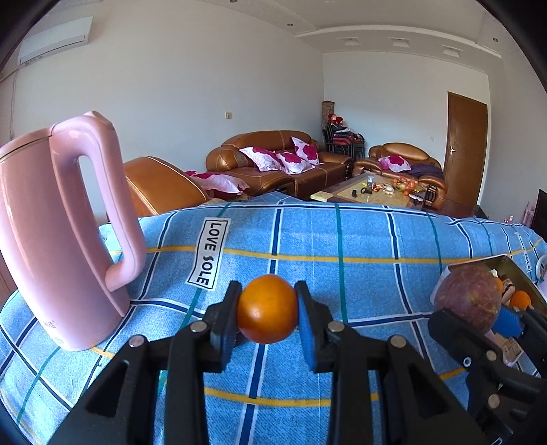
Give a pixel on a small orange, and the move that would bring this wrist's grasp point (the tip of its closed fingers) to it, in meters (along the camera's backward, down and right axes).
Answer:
[267, 309], offset (0.035, 0.001, 0.000)

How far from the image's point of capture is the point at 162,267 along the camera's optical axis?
0.240 metres

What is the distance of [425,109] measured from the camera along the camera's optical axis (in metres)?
2.509

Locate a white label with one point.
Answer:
(209,253)

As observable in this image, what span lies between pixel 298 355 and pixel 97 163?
0.228m

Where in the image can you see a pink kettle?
(58, 233)

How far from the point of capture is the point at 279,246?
0.809 ft

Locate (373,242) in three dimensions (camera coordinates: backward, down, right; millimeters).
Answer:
(-242, 11, 134)

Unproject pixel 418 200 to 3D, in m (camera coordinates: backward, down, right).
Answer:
(-1.414, -0.287, 1.272)

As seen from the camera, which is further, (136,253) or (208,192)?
(208,192)

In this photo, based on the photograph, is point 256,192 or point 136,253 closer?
point 136,253

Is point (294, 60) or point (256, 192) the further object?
point (294, 60)

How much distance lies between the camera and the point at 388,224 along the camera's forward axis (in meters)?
0.252

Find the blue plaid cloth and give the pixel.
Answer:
(369, 240)

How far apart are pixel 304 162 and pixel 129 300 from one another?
2483 mm

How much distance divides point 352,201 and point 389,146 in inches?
104.87

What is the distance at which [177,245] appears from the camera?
0.833ft

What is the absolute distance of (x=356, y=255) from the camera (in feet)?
0.775

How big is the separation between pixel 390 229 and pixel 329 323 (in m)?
0.222

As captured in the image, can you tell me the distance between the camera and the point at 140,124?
1.556 meters

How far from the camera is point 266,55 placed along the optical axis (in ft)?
7.544
